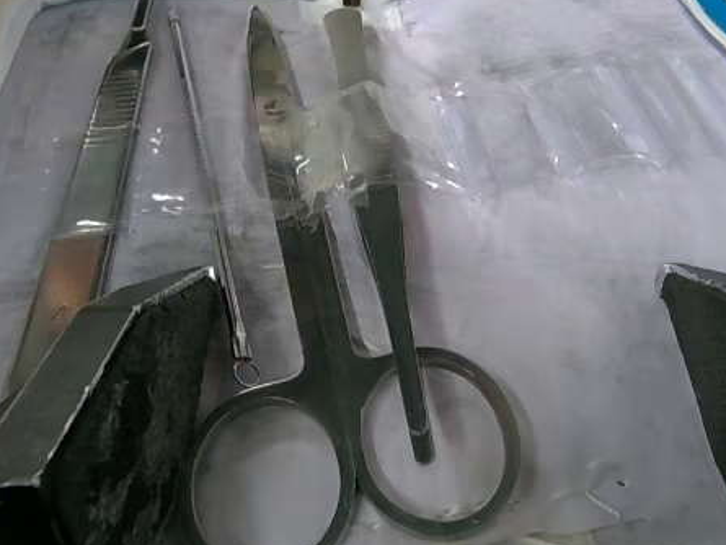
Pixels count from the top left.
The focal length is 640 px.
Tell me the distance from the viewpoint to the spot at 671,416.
9.0 cm
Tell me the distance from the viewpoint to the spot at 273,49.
14.1 cm
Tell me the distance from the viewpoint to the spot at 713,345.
8.4 cm
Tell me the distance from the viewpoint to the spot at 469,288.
10.4 cm
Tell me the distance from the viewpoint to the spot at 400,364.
9.4 cm
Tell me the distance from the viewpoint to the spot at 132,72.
13.7 cm
